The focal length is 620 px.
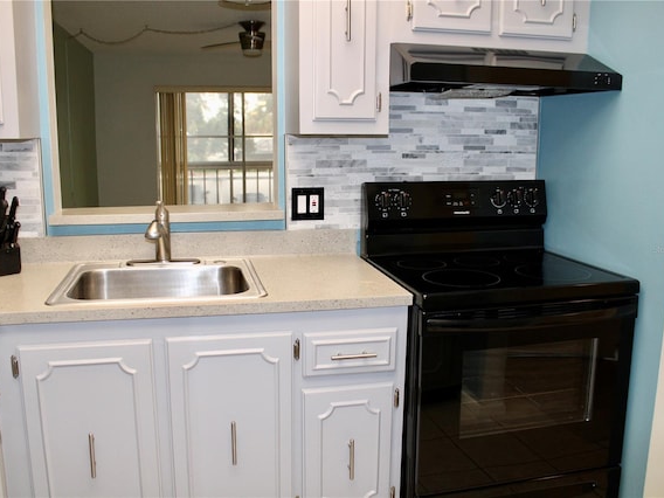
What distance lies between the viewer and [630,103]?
1.93 m

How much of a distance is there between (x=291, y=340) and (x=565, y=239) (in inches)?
45.6

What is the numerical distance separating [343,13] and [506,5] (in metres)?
0.56

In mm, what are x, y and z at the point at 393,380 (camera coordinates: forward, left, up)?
(1832, -180, -385)

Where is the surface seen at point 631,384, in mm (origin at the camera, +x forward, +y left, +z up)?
(1958, -932, -420)

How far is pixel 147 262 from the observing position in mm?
2110

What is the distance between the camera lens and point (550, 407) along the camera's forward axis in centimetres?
192

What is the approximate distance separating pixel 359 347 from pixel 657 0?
1306mm

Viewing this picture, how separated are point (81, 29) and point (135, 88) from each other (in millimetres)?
1245

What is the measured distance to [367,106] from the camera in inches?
76.1

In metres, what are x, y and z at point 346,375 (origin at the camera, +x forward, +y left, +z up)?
(1.81, -0.04, -0.37)

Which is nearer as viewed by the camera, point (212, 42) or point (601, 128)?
point (601, 128)

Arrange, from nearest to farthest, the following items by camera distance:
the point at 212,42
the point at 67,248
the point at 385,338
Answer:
the point at 385,338, the point at 67,248, the point at 212,42

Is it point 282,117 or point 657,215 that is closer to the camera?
point 657,215

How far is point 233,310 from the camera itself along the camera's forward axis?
1667 mm

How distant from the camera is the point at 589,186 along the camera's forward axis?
2.15 m

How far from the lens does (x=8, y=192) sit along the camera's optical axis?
2.06m

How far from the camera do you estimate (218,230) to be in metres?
2.22

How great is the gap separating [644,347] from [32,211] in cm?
201

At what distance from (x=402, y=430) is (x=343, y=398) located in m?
0.22

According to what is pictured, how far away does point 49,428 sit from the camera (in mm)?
1654

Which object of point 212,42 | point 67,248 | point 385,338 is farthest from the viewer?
point 212,42
